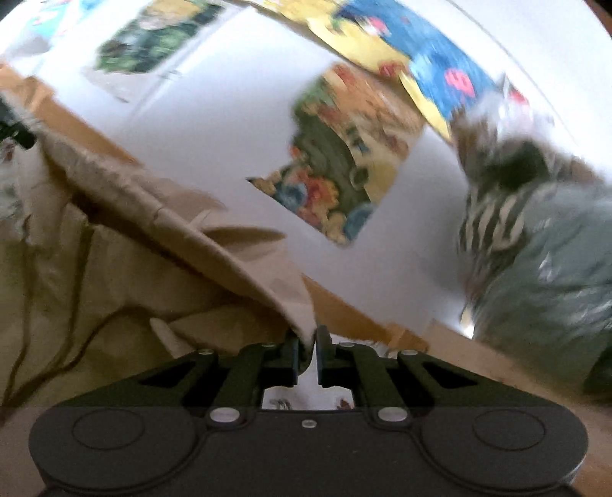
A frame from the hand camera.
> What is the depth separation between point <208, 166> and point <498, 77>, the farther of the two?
11.1 cm
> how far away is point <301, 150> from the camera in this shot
54.0 cm
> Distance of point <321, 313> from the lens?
48.6 cm
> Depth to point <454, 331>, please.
47.5 cm
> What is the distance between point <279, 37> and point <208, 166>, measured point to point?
36.7 cm
